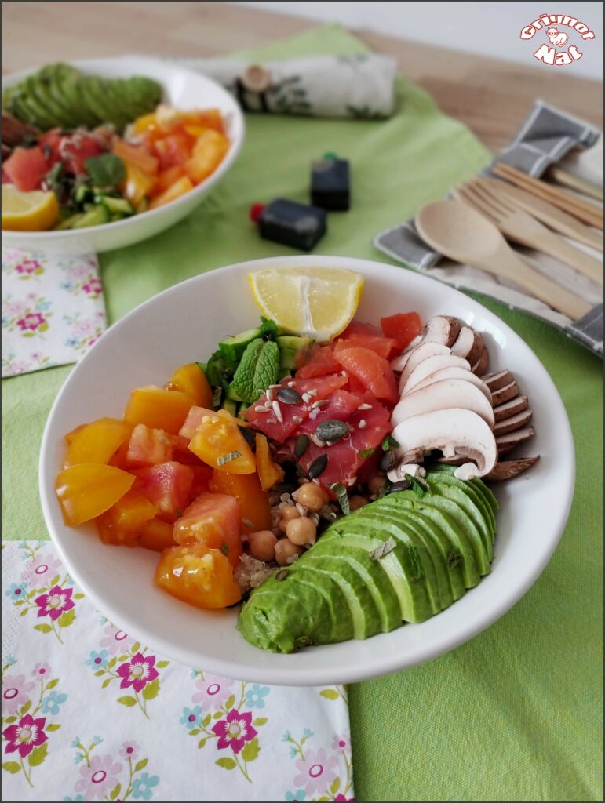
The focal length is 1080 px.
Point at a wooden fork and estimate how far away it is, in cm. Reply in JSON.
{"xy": [528, 228], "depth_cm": 69.3}
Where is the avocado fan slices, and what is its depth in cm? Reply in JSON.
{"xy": [377, 568], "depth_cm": 47.9}
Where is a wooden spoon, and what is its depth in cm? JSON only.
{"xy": [490, 253], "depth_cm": 67.8}
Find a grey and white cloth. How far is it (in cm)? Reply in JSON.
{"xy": [533, 161], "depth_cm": 75.0}
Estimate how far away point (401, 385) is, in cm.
55.5
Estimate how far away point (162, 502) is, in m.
0.513
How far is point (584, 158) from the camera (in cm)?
74.9
